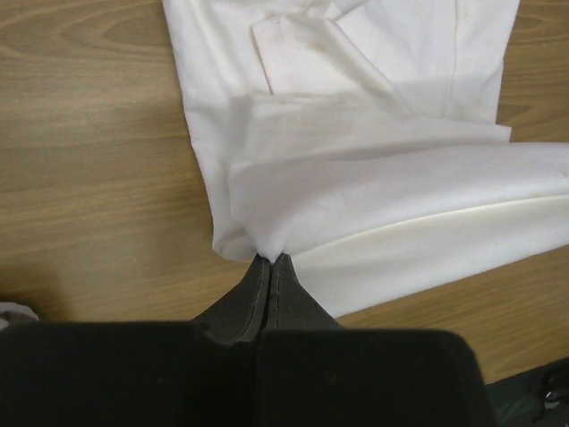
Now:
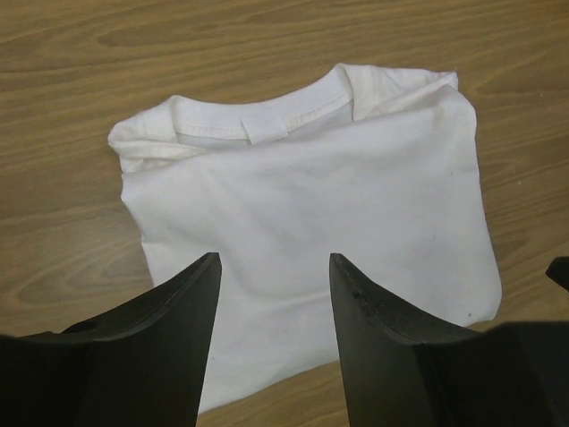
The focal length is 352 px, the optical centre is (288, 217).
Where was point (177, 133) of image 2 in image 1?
out of view
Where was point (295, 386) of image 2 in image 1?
hidden
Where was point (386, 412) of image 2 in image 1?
on the gripper
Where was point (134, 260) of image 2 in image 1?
[142, 27]
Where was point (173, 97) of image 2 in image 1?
out of view
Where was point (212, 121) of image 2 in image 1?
out of view
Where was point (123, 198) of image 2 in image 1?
out of view
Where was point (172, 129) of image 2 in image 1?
out of view
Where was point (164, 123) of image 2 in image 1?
out of view
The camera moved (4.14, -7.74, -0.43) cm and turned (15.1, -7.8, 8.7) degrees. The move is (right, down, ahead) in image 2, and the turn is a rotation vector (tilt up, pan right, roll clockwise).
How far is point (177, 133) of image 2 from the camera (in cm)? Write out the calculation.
Same point in image 1: out of view, so can't triangulate
Depth ≈ 26.6 cm
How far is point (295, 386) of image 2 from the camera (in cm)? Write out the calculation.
Same point in image 1: hidden, so can't triangulate
Depth ≈ 28.0 cm
